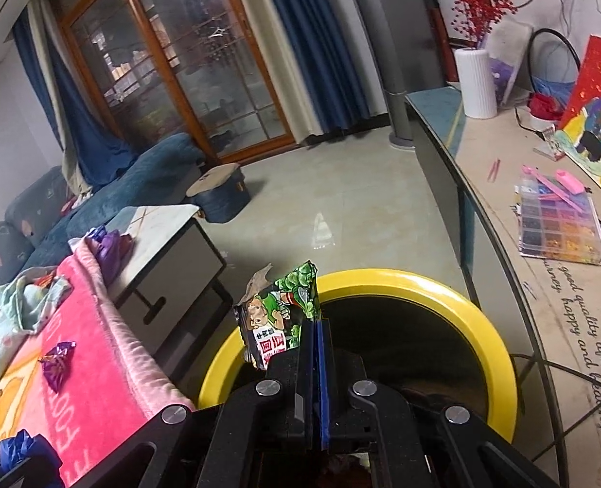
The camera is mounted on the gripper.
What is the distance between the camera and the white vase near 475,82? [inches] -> 23.2
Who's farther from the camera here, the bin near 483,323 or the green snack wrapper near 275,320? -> bin
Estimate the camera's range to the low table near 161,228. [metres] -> 0.871
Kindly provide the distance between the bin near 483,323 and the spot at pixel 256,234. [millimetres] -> 1280
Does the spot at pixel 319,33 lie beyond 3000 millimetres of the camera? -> Nope.
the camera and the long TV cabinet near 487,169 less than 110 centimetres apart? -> Yep.
